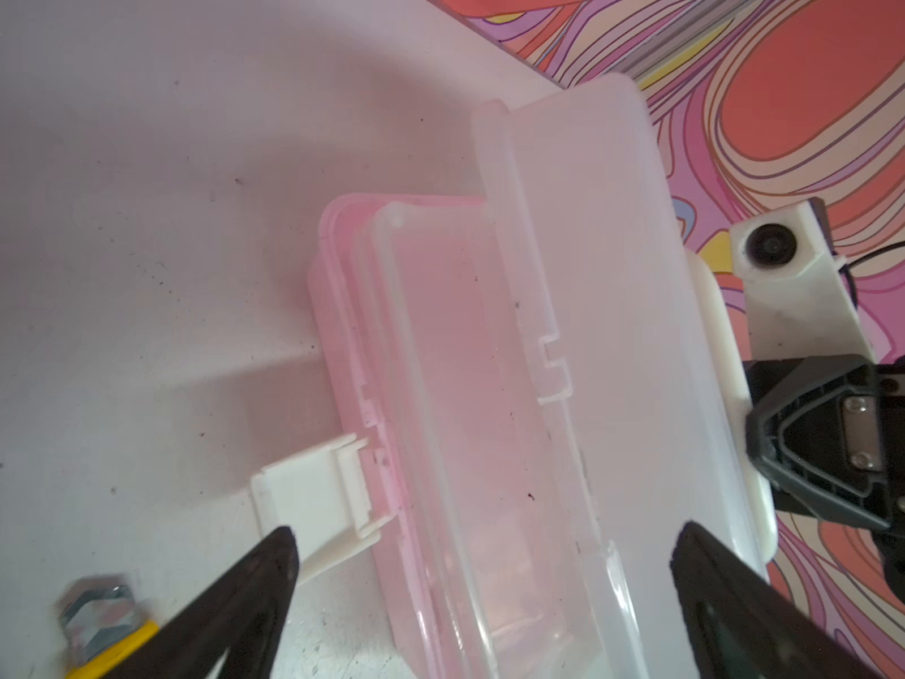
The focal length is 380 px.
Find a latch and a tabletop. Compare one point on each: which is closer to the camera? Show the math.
Latch: pixel (313, 499), depth ≈ 15.7 cm
Tabletop: pixel (112, 235), depth ≈ 18.1 cm
Compare the depths: 15.7 < 18.1
Closer: latch
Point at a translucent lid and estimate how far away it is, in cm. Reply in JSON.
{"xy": [613, 295], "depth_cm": 13.3}
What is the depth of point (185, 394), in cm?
18.8
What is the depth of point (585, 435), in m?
0.137
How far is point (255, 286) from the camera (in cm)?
22.1
